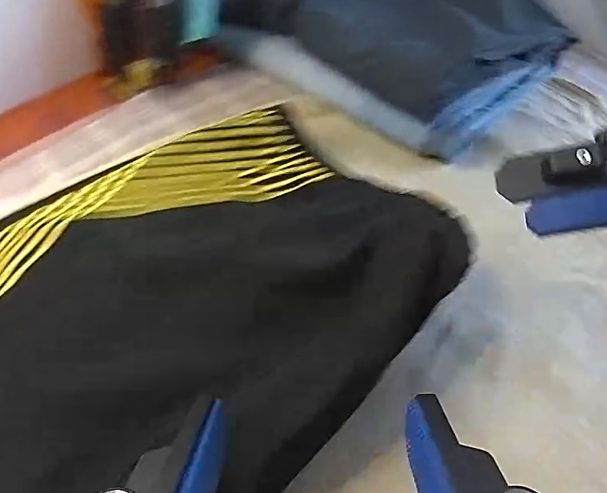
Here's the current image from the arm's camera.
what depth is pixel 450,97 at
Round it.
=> Approx. 31 centimeters
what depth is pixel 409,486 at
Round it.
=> Approx. 18 centimeters
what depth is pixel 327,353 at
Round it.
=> Approx. 19 centimeters
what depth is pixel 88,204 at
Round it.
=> Approx. 25 centimeters
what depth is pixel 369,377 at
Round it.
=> Approx. 19 centimeters
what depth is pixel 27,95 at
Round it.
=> Approx. 36 centimeters
